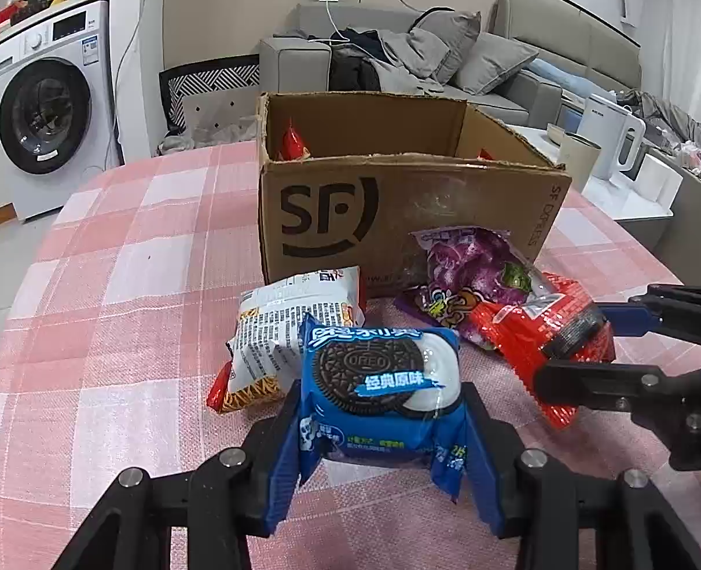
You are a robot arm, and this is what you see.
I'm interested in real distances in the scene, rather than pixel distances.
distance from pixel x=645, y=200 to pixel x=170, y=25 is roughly 2728 mm
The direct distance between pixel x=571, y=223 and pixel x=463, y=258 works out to 343 mm.
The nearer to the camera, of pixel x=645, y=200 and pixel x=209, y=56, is pixel x=645, y=200.
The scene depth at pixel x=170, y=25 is 1615 mm.
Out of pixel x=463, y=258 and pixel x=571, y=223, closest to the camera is pixel x=463, y=258.
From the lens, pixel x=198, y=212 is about 414 mm away.
